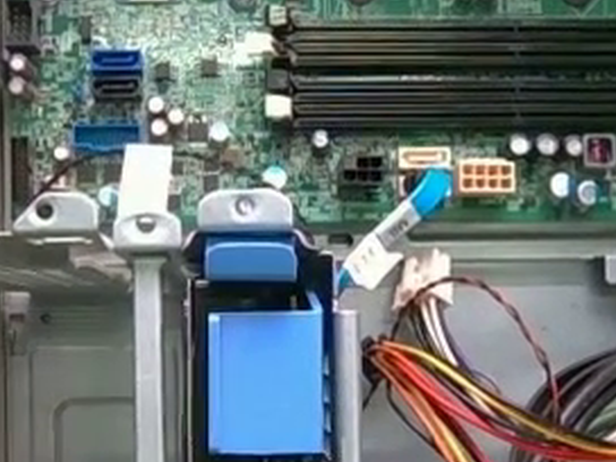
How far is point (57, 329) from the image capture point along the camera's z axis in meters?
0.310

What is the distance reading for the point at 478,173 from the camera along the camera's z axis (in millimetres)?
310

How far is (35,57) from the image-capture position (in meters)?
0.304

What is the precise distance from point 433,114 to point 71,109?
0.122 meters

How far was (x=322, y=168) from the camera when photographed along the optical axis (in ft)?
1.010

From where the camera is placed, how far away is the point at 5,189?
29.9 centimetres

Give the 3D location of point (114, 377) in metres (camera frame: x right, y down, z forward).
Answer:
(-0.069, 0.052, 0.310)

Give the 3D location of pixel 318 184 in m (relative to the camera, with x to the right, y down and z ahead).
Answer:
(0.003, -0.015, 0.308)

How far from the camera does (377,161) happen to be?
0.305 meters

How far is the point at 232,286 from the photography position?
165mm

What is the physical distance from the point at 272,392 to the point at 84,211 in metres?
0.047

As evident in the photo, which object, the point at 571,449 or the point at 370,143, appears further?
the point at 370,143

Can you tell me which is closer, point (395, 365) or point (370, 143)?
point (395, 365)

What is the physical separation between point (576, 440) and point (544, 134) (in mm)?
109

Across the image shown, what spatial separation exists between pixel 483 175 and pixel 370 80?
0.049 m

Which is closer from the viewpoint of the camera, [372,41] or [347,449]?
[347,449]

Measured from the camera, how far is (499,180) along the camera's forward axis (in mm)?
307

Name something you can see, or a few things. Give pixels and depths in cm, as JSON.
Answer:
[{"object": "disk", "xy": [266, 438], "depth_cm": 16.1}]
